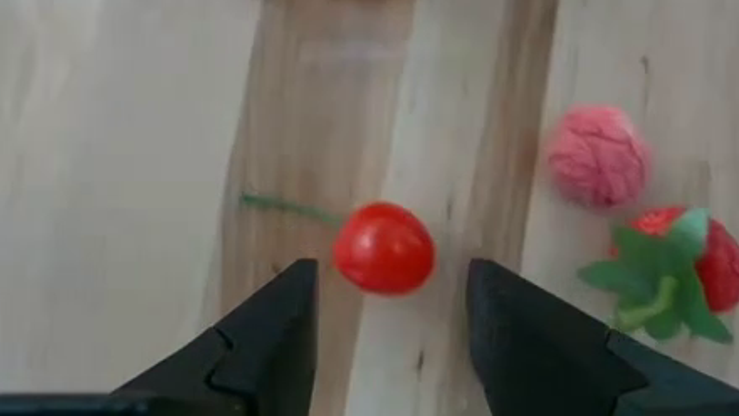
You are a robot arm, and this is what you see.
The real-world distance between the spot at x=4, y=171 and the strawberry at x=686, y=264 is approximately 175 mm.
The real-world distance between the small red cherry at x=383, y=249 and the spot at x=580, y=369 is approximately 71 mm.
The real-world distance between the spot at x=284, y=67 and the spot at x=618, y=279 is approximately 106 mm.
The real-world distance between the spot at x=59, y=150 and the spot at x=74, y=286 is approximately 36 mm.
Seen from the camera, the strawberry at x=686, y=264 lies at a depth of 135 mm.
The camera sees the small red cherry at x=383, y=249 at a depth of 134 mm.
The estimated depth of the spot at x=284, y=67 from the camera is 150 mm.
Comparing the spot at x=442, y=247 and the spot at x=580, y=369, the more distant object is the spot at x=442, y=247.
